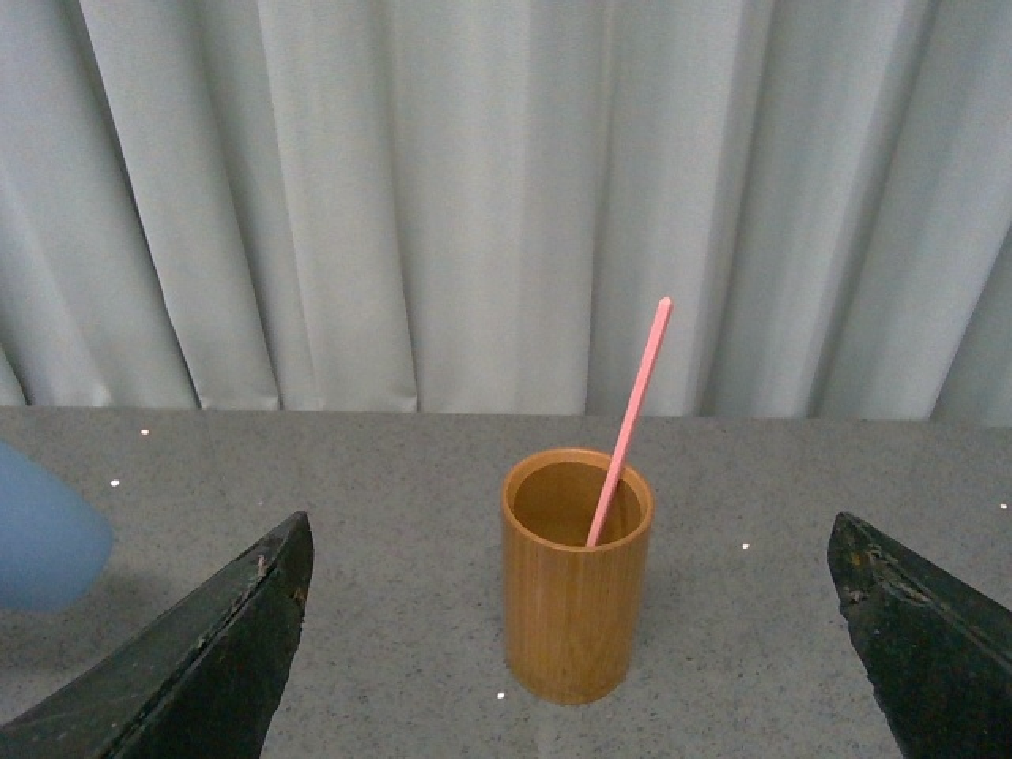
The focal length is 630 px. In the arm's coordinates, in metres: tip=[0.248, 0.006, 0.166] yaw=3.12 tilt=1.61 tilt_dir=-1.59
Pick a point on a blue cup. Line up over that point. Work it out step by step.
Blue cup: at (54, 538)
Where the gripper would land: below the image
Error right in the image ≈ -0.236 m
Error up in the image ≈ 0.159 m
Image right, in the arm's axes = (cos(yaw), sin(yaw)) = (cos(3.12), sin(3.12)) = (-1.000, 0.022)
Image up, in the arm's axes = (-sin(yaw), cos(yaw)) = (-0.022, -1.000)
Move = error right · image right + error up · image up = -0.236 · (-1.000, 0.022) + 0.159 · (-0.022, -1.000) = (0.233, -0.164) m
New position = tip + move = (0.248, 0.006) + (0.233, -0.164) = (0.481, -0.158) m
Length of the move = √(0.233² + (-0.164)²) = 0.285 m
Already lined up (within 0.02 m)? 0.285 ≥ 0.02, so no
